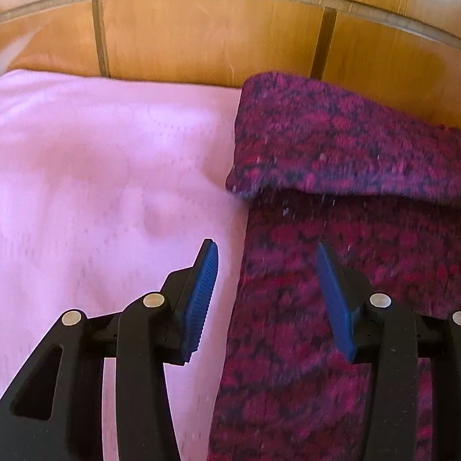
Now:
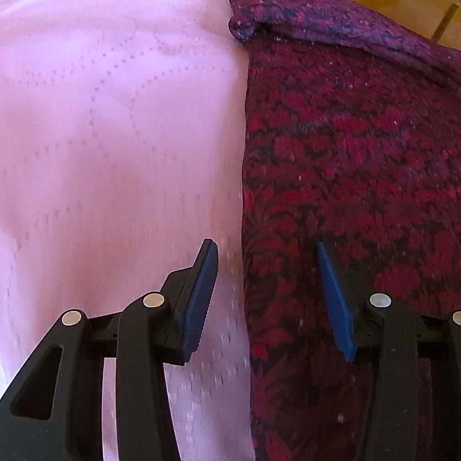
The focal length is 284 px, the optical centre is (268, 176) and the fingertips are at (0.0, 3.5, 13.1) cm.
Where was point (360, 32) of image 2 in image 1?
[390, 189]
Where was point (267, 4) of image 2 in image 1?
[265, 165]
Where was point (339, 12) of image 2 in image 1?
[365, 158]
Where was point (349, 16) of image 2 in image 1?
[377, 164]
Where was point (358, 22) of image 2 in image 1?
[389, 172]
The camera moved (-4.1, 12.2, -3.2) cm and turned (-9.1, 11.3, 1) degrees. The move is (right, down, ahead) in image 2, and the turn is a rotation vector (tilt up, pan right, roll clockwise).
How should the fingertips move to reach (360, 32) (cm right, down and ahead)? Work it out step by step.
Same point in image 1: (390, 189)
Lens distortion: too large to triangulate
Depth: about 25.6 cm
Right of the camera: about 9.5 cm
Down from the camera: about -14.8 cm
From the fingertips = (right, down, depth) - fingertips = (9.5, -14.8, 25.6) - (0.0, 3.5, 13.1) = (9.5, -18.3, 12.5) cm
Between the fingers? no
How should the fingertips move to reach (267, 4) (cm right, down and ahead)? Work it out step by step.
Same point in image 1: (265, 165)
Lens distortion: too large to triangulate
Depth: about 23.7 cm
Right of the camera: about -0.2 cm
Down from the camera: about -16.4 cm
From the fingertips = (right, down, depth) - fingertips = (-0.2, -16.4, 23.7) - (0.0, 3.5, 13.1) = (-0.2, -19.9, 10.6) cm
Between the fingers? no
